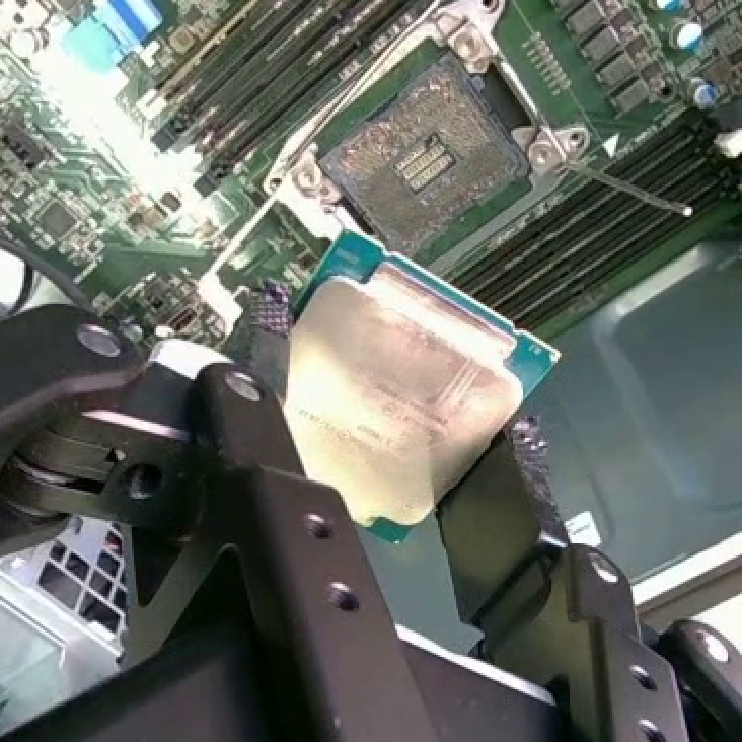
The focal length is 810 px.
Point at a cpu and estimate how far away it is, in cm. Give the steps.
Location: (404, 412)
Opposite edges: (289, 330), (483, 453)
Apparent size = sqrt((483 - 289)**2 + (453 - 330)**2) = 230 px
True size ~ 4.3 cm
Depth = focal length * true size / apparent size = 810 * 4.3 / 230 = 15.1 cm
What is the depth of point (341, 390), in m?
0.143
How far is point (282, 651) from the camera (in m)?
0.072
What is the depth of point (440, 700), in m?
0.083
